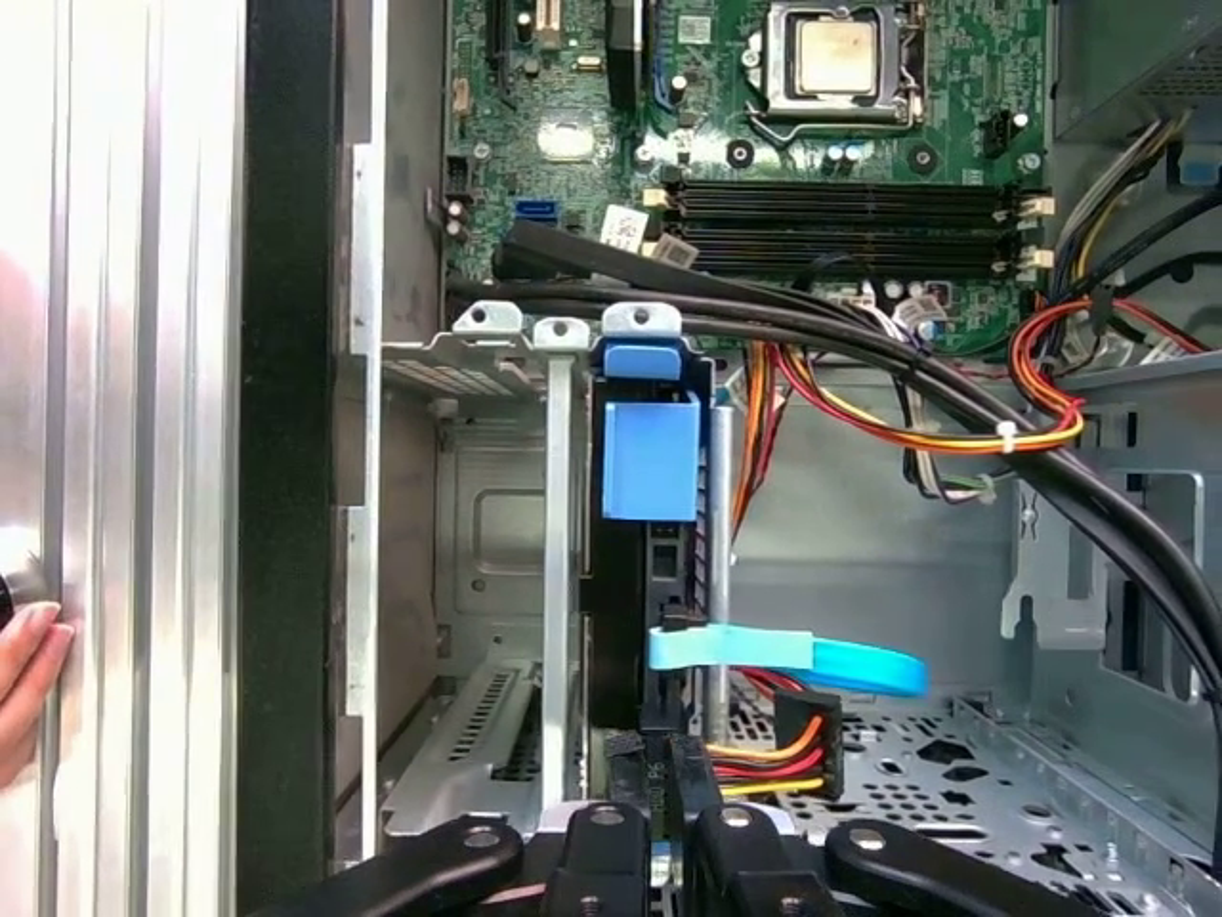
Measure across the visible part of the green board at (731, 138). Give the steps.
Physical span ~ 24.5 cm
Endpoints: (449, 138), (1041, 138)
Span in the image = 1041 - 449 = 592 px
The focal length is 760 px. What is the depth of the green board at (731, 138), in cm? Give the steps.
Distance = focal length * physical span / span in the image = 760 * 24.5 / 592 = 31.5 cm
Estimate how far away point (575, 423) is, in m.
0.176
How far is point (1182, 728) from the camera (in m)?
0.232
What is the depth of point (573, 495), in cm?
17.4
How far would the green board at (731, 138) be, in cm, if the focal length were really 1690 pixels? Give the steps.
Distance = focal length * physical span / span in the image = 1690 * 24.5 / 592 = 69.9 cm
